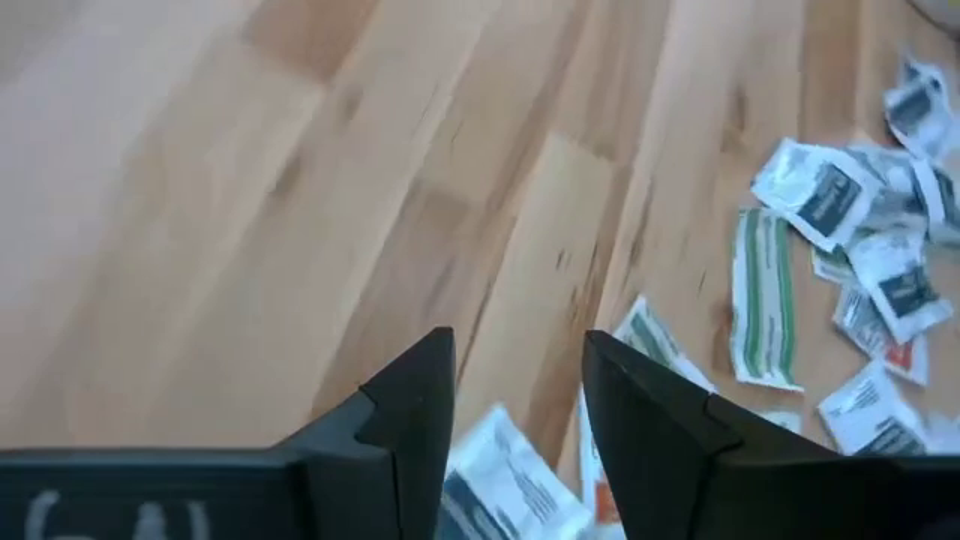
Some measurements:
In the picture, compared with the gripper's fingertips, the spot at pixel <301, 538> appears lower.
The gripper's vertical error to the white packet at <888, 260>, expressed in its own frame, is 0.022 m down.
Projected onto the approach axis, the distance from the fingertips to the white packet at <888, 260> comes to 0.139 m.
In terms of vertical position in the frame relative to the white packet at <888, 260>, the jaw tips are further down.
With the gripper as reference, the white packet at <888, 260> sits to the right.
